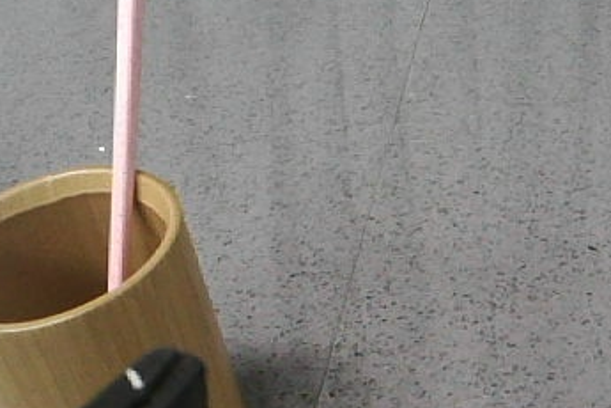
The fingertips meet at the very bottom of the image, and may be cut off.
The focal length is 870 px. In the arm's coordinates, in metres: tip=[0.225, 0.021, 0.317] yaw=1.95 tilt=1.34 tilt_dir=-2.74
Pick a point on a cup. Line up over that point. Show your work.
Cup: pixel (13, 279)
Spot straight below the gripper: below the picture
Error right in the picture: about -0.164 m
Error up in the picture: about 0.162 m
Picture right, in the arm's axes = (cos(yaw), sin(yaw)) = (cos(1.95), sin(1.95)) = (-0.370, 0.929)
Picture up, in the arm's axes = (-sin(yaw), cos(yaw)) = (-0.929, -0.370)
Move = error right * picture right + error up * picture up = -0.164 * (-0.370, 0.929) + 0.162 * (-0.929, -0.370) = (-0.090, -0.212) m
Goal = tip + move = (0.225, 0.021) + (-0.090, -0.212) = (0.135, -0.191) m
Length of the move = sqrt((-0.090)^2 + (-0.212)^2) = 0.230 m
Lined up before moving (within 0.02 m)? 0.230 >= 0.02, so no
